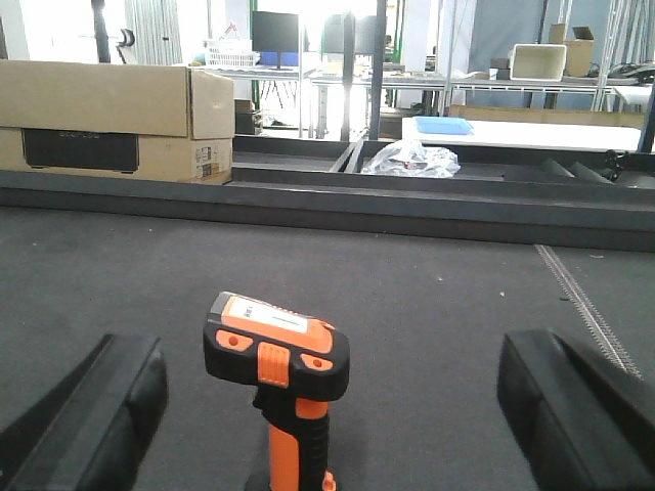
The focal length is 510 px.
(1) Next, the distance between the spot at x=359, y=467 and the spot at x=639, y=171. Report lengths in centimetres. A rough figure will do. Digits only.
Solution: 179
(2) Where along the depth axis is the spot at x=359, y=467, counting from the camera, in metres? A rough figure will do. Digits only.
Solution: 0.46
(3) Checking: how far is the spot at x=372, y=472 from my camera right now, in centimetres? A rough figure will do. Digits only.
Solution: 45
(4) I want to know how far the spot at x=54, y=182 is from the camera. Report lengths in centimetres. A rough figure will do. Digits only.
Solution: 107
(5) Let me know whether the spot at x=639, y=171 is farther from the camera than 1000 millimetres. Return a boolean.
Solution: True
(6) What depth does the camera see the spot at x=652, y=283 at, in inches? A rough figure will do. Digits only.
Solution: 31
